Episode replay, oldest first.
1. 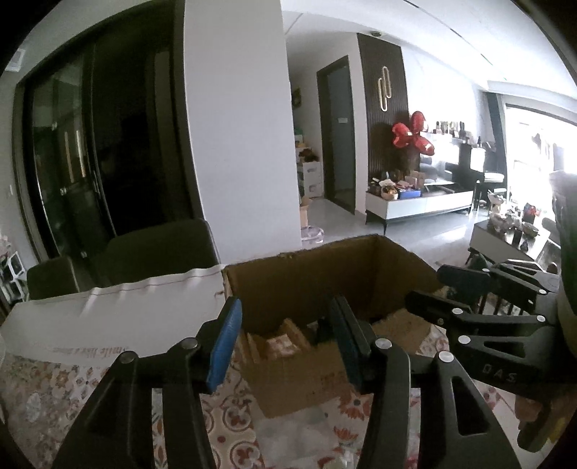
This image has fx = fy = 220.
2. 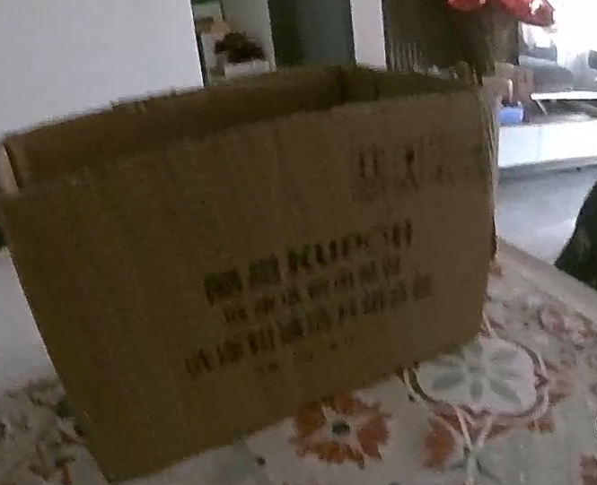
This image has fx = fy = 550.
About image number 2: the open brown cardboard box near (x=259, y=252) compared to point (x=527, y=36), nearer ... open brown cardboard box near (x=259, y=252)
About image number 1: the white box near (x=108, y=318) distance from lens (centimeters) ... 38
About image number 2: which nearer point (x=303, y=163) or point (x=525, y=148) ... point (x=303, y=163)
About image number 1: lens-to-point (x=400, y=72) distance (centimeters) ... 178
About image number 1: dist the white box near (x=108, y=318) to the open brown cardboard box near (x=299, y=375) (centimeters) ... 49
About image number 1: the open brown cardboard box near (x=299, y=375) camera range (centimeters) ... 17
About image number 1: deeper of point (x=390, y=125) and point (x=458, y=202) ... point (x=458, y=202)
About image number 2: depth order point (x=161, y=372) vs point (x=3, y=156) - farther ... point (x=3, y=156)
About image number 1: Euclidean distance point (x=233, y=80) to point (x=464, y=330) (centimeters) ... 135
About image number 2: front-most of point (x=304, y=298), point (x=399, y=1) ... point (x=304, y=298)
